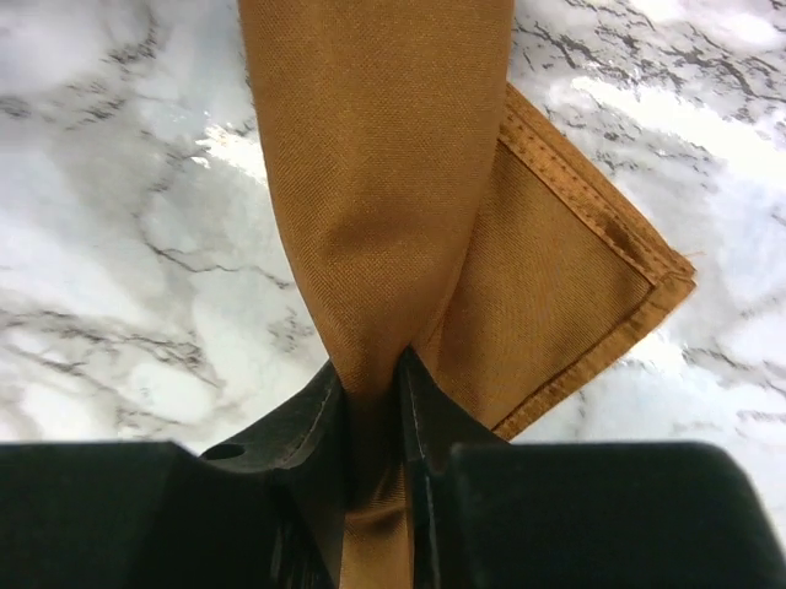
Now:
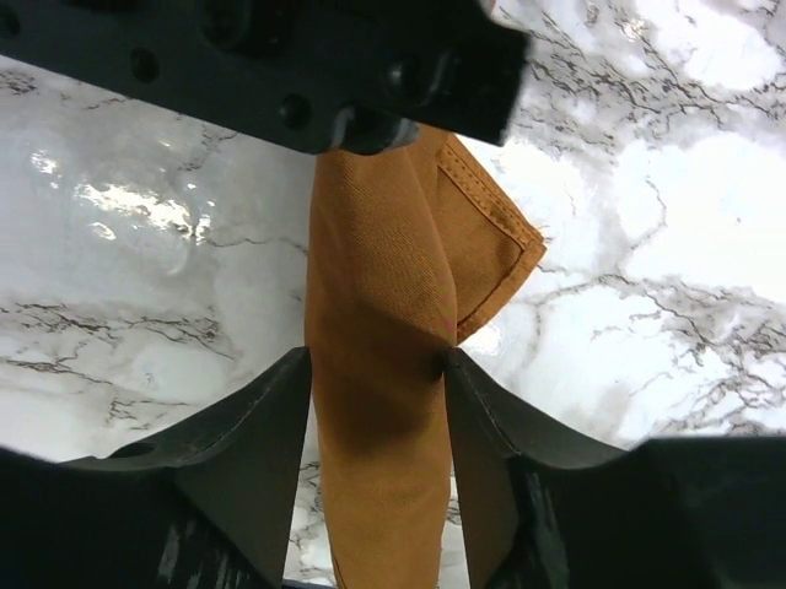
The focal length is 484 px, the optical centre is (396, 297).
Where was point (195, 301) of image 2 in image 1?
[177, 324]
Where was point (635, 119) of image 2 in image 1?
[751, 118]
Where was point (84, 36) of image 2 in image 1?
moved
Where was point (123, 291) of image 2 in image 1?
[115, 307]
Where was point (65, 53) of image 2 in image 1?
moved
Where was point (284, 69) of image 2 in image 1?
moved
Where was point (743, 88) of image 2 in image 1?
out of view
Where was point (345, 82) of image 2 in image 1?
moved
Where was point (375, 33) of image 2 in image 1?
moved
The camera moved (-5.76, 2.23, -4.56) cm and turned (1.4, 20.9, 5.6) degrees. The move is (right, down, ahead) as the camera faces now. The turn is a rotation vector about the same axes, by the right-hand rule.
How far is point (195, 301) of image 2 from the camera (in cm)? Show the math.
Same point in image 1: (177, 324)
Lens distortion: small
Corrected for the turn = (177, 324) rotated by (-1.4, -20.9, -5.6) degrees = (-87, 384)
Disparity in x = -87 - 195 = -282 px
Pixels from centre = -87 - 396 = -483 px
Depth = (focal length · move right - pixels from centre · move ahead) / disparity = (484 · (-5.76) - (-483) · (-4.56)) / (-282) = (-2787.84 - 2202.48) / (-282) = -4990.32 / (-282) = 17.7 cm
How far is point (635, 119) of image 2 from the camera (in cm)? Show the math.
Same point in image 1: (751, 118)
Lens distortion: small
Corrected for the turn = (751, 118) rotated by (-1.4, -20.9, -5.6) degrees = (513, 138)
Disparity in x = 513 - 635 = -122 px
Pixels from centre = 513 - 396 = 117 px
Depth = (focal length · move right - pixels from centre · move ahead) / disparity = (484 · (-5.76) - 117 · (-4.56)) / (-122) = (-2787.84 - (-533.52)) / (-122) = -2254.32 / (-122) = 18.5 cm
